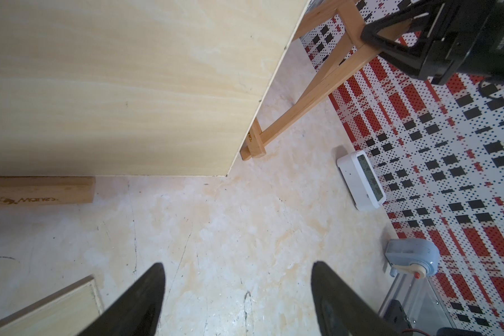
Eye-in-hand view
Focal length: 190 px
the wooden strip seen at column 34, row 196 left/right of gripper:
left
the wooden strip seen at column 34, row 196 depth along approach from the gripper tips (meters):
0.07
